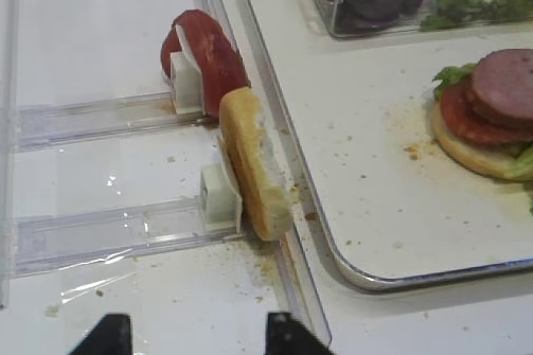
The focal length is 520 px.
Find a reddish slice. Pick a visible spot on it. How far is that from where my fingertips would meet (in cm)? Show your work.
Where the fingertips would meet: pixel (199, 349), depth: about 12.1 cm
Reddish slice: pixel (467, 126), depth: about 33.5 cm
Ahead = object depth - fingertip depth = 33.5 - 12.1 = 21.4 cm
Right of the fingertips: about 17.4 cm
Down from the fingertips: about -9.4 cm
Straight-line distance = sqrt(ahead^2 + right^2 + down^2) = sqrt(21.4^2 + 17.4^2 + (-9.4)^2) = 29.1 cm
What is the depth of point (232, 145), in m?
0.280
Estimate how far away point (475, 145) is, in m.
0.340
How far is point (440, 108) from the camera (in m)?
0.349
